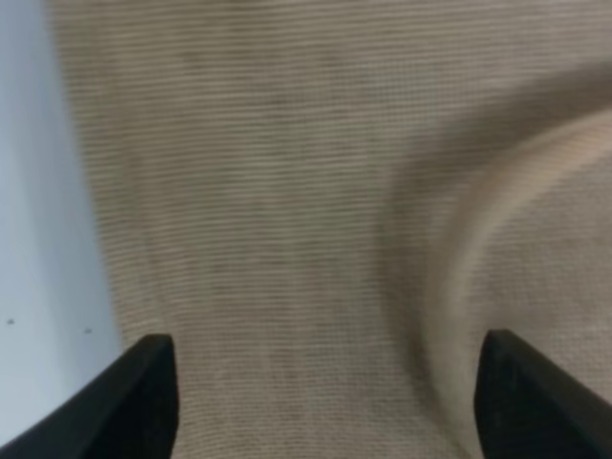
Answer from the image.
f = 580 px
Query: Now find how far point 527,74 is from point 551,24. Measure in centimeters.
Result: 1.3 centimetres
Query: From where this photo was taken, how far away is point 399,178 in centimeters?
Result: 15.2 centimetres
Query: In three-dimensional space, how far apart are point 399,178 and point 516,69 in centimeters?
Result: 4.0 centimetres
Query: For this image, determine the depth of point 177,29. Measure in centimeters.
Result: 14.7 centimetres
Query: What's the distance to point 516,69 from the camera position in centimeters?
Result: 14.9 centimetres
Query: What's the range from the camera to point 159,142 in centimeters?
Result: 15.1 centimetres
